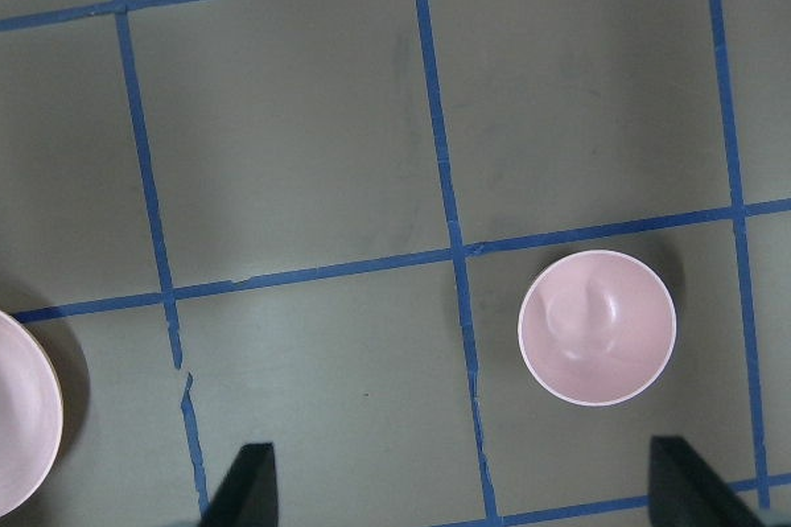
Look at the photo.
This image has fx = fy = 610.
Input: Align with the bowl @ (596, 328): left or right?
A) left
B) right
Output: B)
Input: how far ahead of the gripper tips is the bowl along its axis
A) 35.0 centimeters
B) 120.8 centimeters
C) 65.0 centimeters
D) 18.8 centimeters
Output: A)
